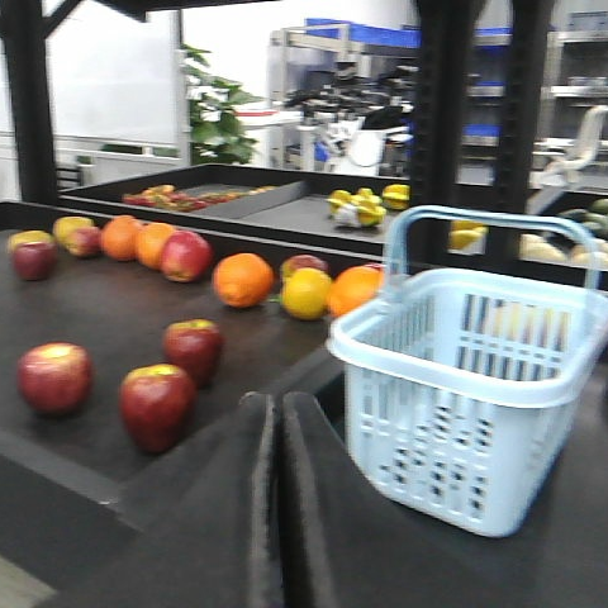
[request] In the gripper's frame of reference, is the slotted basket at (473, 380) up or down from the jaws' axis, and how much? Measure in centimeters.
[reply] You'd move 15.3 cm down.
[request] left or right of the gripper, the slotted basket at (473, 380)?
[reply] Easy: right.
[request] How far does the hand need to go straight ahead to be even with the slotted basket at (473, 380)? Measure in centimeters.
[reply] Looks like 29.0 cm.
